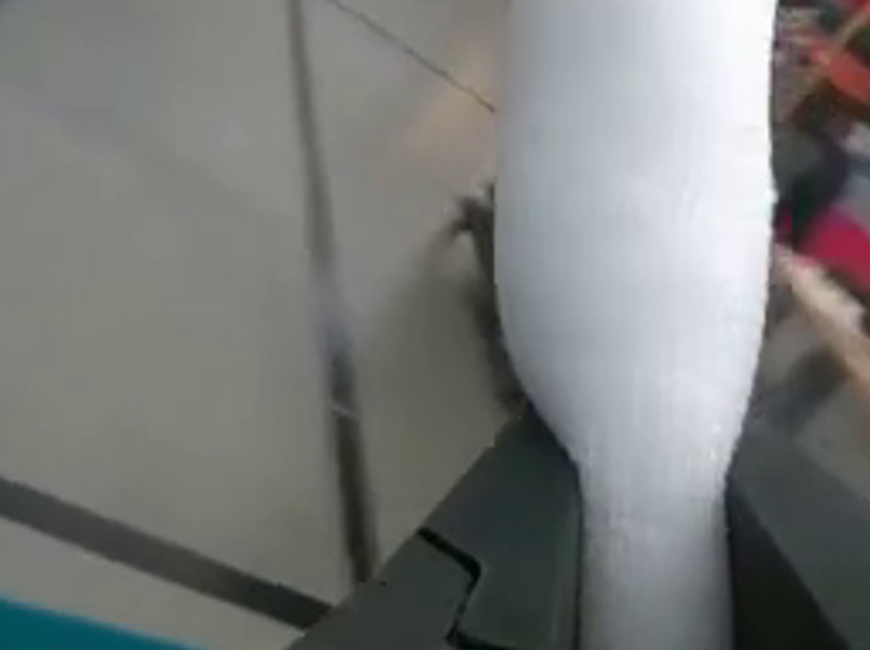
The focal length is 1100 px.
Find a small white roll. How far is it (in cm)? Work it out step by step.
Position in the image: (634, 187)
Edges: (502, 321), (759, 333)
Span in pixels = √((759 - 502)² + (333 - 321)²) = 257 px
True span ≈ 2.3 cm
Depth = focal length · true span / span in pixels = 1100 · 2.3 / 257 = 9.8 cm
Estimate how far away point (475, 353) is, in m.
2.778
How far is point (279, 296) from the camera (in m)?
2.348
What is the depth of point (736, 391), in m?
0.094
